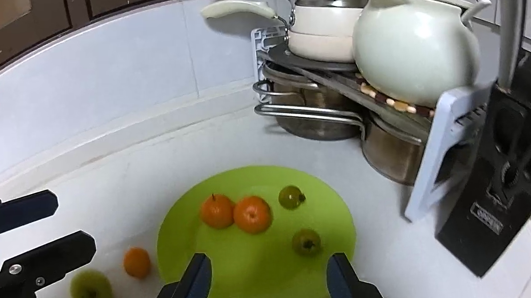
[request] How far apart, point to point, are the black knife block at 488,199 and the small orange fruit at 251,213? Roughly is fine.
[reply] 25 cm
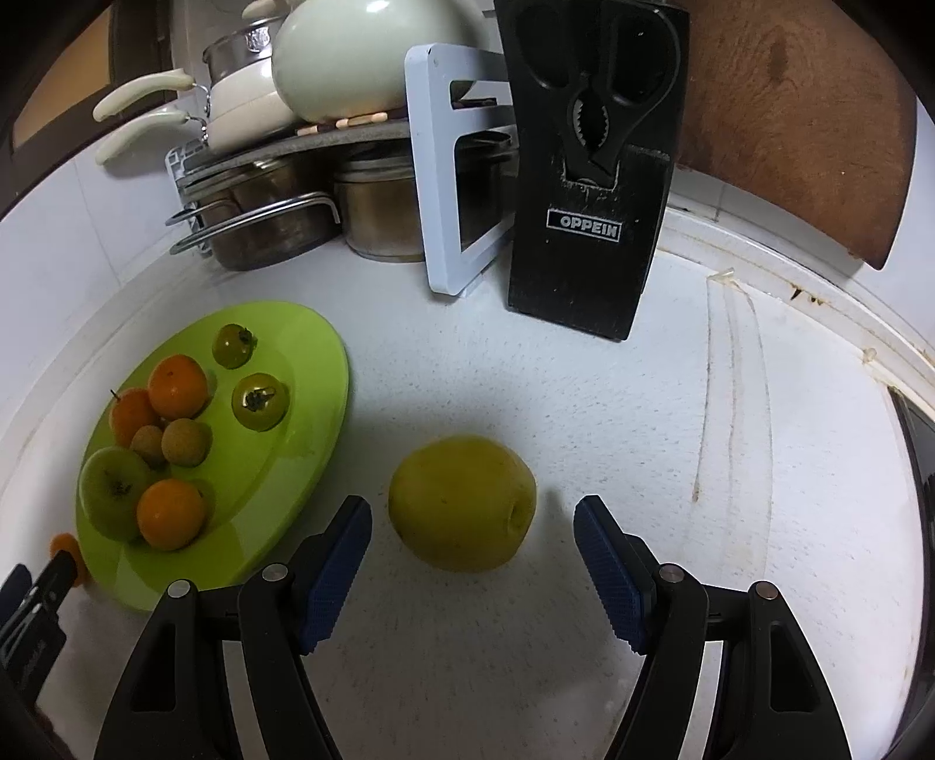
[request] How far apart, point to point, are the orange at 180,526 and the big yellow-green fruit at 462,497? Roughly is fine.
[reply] 13 cm
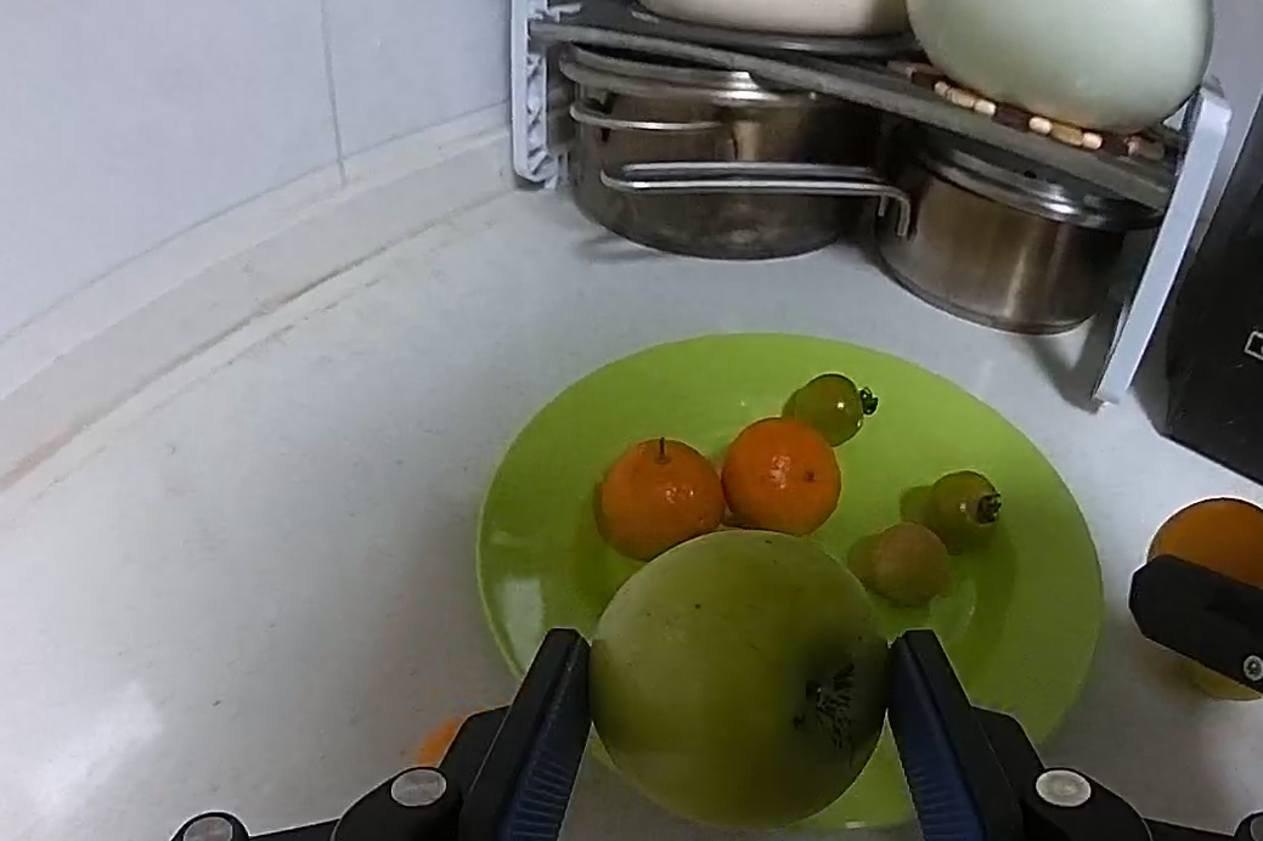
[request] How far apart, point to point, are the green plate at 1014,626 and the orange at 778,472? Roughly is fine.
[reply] 10 cm
